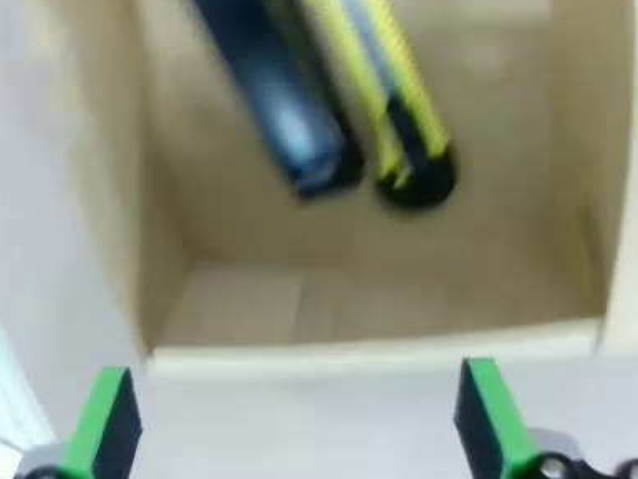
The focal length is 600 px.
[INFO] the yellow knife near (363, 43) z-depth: 239mm
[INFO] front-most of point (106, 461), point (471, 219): Point (106, 461)
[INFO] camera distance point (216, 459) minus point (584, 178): 171mm
